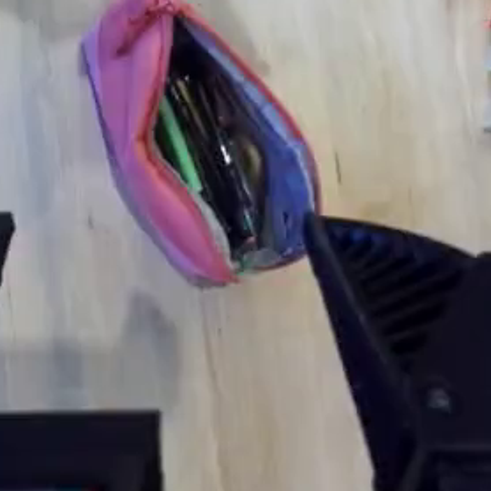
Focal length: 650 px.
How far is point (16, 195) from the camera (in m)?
0.464
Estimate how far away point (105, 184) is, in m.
0.482
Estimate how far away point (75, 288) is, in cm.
46.7
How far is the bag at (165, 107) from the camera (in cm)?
46.8
